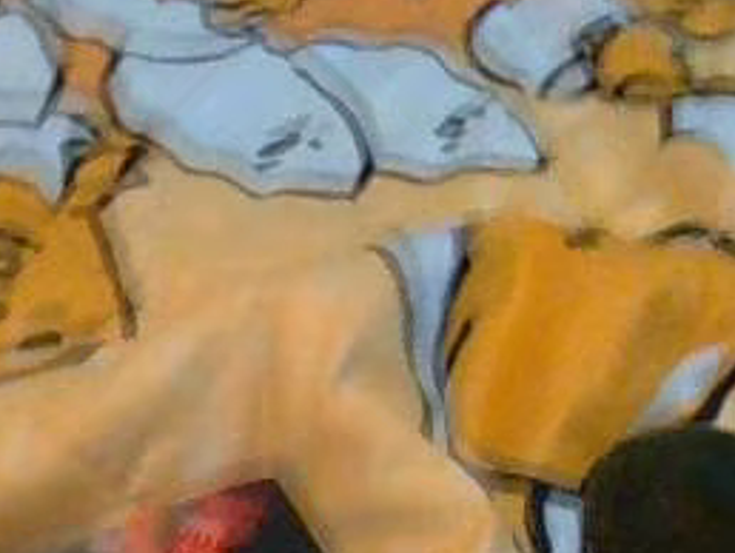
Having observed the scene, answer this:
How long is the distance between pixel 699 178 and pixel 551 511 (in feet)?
0.77

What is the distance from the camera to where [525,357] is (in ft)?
1.19

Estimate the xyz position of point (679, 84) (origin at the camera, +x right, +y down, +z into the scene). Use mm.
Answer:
(149, -92, 612)

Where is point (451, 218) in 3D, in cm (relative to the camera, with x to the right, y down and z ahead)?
(3.2, -2.2, 48.4)

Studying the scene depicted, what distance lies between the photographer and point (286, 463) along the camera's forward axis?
299 mm

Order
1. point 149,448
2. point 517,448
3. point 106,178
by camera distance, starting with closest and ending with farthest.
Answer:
point 149,448
point 517,448
point 106,178

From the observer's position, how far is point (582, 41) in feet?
2.10

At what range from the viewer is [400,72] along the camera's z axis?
0.59 meters

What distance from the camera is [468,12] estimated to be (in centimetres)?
66.3

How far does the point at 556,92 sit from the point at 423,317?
276mm

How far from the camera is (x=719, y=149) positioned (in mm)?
557

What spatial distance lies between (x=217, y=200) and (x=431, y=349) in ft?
0.49

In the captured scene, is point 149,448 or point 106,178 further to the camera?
point 106,178

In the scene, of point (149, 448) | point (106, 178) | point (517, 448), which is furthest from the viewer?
point (106, 178)

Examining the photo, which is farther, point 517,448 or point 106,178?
point 106,178

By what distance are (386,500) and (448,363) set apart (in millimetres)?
69

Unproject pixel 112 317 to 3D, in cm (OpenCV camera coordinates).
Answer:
(-8.6, 1.4, 38.8)

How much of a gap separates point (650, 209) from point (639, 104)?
96mm

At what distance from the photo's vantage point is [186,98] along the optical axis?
0.53 metres

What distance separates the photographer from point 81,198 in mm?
446

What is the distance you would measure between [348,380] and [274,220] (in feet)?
0.53

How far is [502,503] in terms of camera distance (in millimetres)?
334
